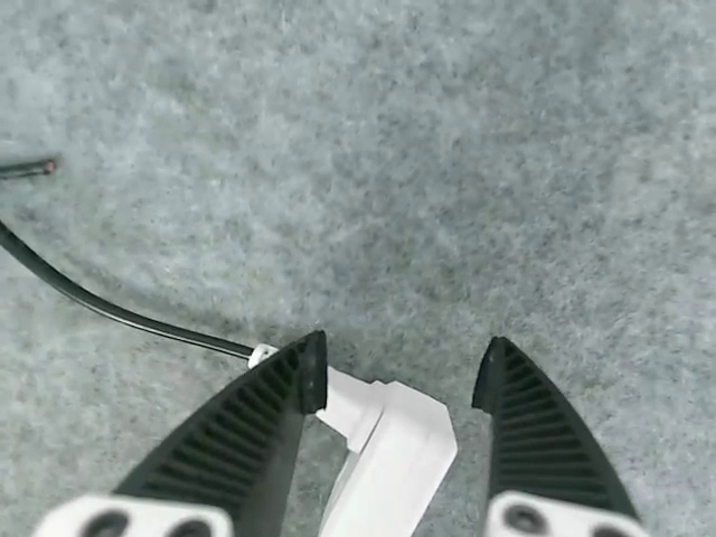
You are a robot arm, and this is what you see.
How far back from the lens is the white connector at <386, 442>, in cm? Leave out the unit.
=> 12.8
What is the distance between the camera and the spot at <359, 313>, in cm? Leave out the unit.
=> 14.7
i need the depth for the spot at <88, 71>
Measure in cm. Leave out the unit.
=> 12.8
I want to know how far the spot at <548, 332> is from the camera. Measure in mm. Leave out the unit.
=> 152
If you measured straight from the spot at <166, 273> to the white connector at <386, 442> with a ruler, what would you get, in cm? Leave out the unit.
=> 7.5
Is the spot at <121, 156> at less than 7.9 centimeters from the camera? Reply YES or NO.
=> NO
